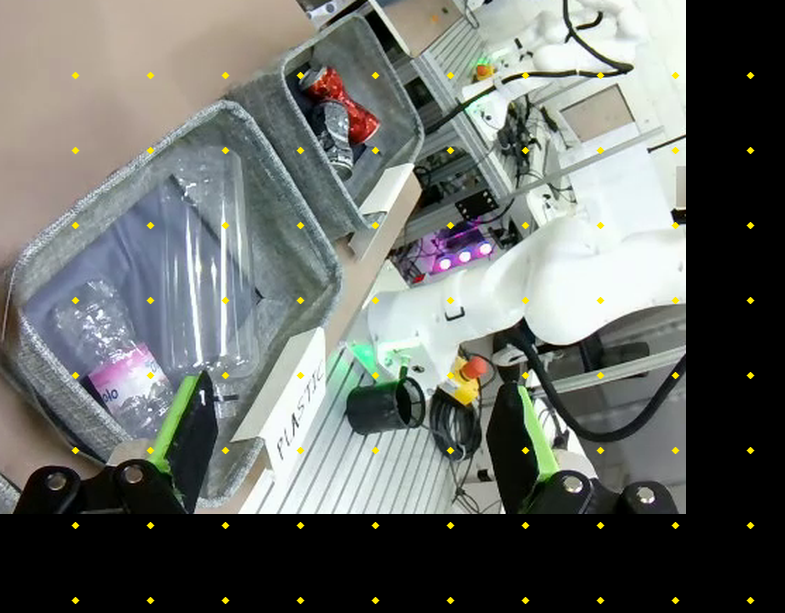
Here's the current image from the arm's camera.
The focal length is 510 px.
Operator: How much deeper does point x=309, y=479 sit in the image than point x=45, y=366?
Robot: 0.426 metres
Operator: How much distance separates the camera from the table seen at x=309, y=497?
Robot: 0.669 metres
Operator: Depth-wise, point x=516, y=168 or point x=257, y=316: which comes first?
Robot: point x=257, y=316
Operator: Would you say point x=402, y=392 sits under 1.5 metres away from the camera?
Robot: yes
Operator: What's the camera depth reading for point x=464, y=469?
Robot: 0.941 metres
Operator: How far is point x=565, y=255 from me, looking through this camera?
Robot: 0.648 metres
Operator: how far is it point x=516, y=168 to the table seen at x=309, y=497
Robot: 1.255 metres
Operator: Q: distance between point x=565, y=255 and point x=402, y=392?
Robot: 0.314 metres
